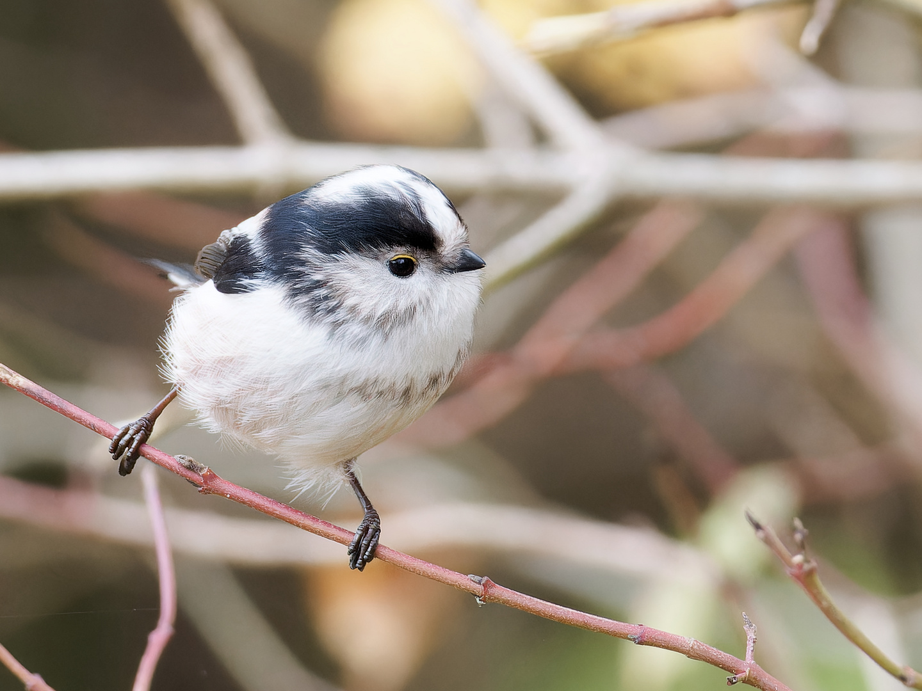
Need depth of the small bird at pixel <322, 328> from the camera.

about 19.1 cm

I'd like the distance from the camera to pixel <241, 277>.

about 20.4 cm

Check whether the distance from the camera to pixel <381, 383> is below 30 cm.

yep

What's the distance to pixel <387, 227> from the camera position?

about 19.1 cm

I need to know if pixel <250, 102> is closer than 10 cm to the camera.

nope

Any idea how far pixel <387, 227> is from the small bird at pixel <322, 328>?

about 1.9 cm

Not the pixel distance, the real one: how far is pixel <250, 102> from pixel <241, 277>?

about 8.1 cm

